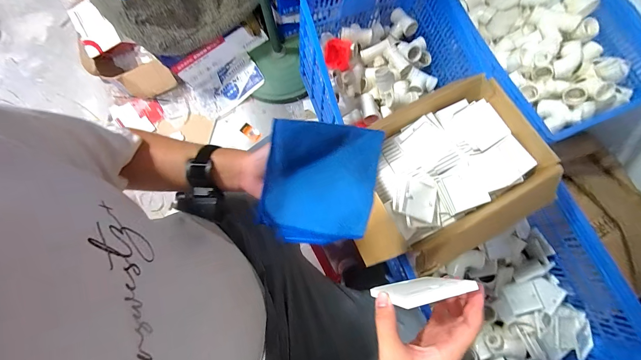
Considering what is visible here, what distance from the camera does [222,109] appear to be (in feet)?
4.015

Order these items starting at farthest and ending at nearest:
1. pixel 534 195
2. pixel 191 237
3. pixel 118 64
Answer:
pixel 118 64 → pixel 534 195 → pixel 191 237

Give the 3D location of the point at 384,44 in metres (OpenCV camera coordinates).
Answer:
(0.239, -0.507, 1.033)

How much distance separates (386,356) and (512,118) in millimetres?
580

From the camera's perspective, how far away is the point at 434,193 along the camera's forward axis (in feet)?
2.038

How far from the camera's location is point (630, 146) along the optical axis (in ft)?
3.256

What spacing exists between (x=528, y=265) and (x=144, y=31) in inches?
57.29

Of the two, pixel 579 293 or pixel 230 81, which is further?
pixel 230 81

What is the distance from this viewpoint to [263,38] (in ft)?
4.012

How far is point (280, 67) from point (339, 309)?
1055 millimetres

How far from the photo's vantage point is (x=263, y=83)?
4.072ft

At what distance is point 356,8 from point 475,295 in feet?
3.355

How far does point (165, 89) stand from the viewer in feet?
3.905

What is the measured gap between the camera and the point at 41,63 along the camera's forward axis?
121.3 cm

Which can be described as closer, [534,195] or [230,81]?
[534,195]

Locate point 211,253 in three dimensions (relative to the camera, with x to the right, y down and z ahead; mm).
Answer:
(-166, 112, 421)

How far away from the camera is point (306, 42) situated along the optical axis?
3.222 feet

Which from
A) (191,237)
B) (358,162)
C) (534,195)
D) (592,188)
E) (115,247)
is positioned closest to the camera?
(115,247)

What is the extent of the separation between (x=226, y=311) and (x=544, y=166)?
26.12 inches

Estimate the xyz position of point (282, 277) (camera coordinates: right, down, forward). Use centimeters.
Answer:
(-7.2, 18.5, 52.5)

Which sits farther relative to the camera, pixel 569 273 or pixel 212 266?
pixel 569 273

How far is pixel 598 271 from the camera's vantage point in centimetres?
71.1

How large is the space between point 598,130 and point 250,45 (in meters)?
1.412
